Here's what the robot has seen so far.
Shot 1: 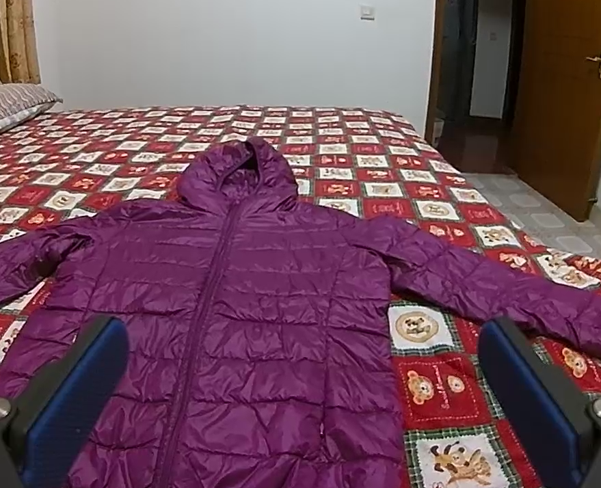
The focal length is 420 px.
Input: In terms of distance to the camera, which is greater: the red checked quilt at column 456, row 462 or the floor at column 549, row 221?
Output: The floor
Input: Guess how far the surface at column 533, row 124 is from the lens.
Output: About 2.52m
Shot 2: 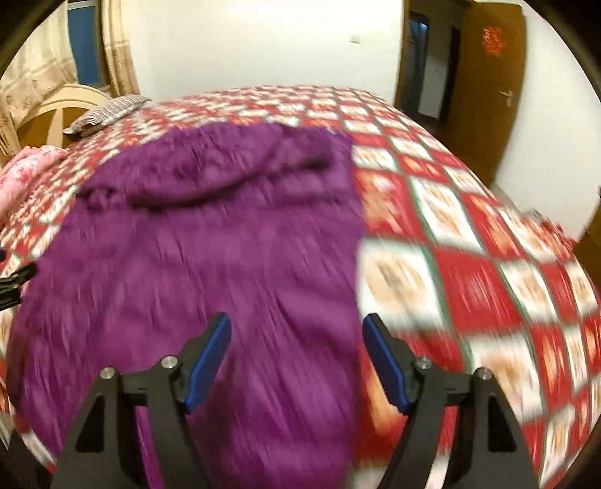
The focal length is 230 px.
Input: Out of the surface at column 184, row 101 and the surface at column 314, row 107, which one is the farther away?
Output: The surface at column 184, row 101
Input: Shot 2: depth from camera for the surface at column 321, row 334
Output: About 0.14m
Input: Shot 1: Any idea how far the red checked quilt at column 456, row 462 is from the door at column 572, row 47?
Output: About 2.60m
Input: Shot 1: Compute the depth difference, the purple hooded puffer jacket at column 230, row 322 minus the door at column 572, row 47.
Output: About -1.50m
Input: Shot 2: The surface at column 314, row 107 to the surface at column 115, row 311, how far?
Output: About 0.69m
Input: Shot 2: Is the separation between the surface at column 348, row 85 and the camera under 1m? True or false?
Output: False
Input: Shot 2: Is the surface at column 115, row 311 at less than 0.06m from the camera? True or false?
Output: False
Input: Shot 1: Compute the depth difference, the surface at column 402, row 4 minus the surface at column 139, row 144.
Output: About 1.05m
